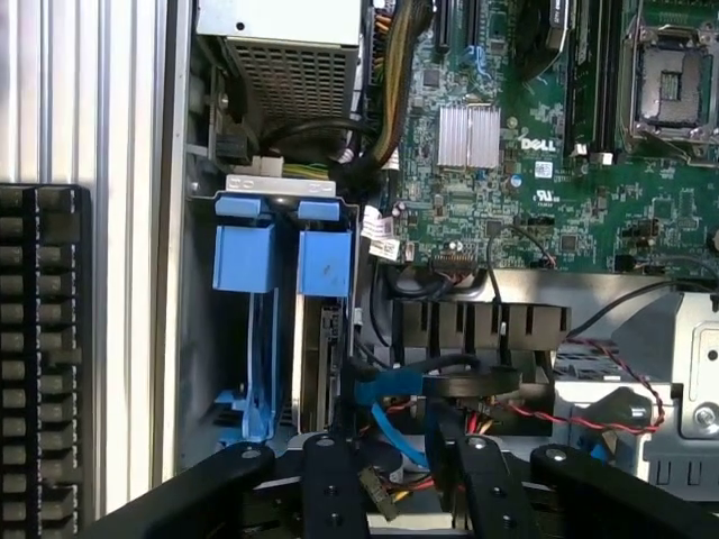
1. Is the spot at pixel (616,435) set back farther from the camera than the spot at pixel (124,376)?
No
2. Less than 0.1 m from the camera: is that where the disk located at (327,337) is?
No
3. how far apart the spot at pixel (616,435) and the spot at pixel (637,512)
I need it in m.
0.154 m
4. Distance from camera to the spot at pixel (637,512): does it exceed 0.2 m?
No
